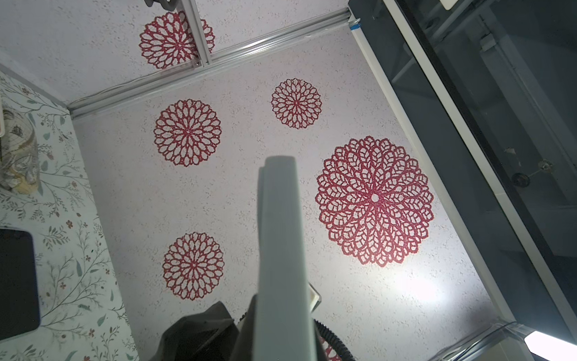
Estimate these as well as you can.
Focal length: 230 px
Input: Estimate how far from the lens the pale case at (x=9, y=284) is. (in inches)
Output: ~12.7 in
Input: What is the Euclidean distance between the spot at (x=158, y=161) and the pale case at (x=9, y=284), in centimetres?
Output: ~42.1 cm
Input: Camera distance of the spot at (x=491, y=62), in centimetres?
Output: ~188.3 cm
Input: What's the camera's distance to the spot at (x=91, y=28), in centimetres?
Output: ~50.1 cm
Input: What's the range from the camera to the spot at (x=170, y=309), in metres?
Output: ~0.630 m
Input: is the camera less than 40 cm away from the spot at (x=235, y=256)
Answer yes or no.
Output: no
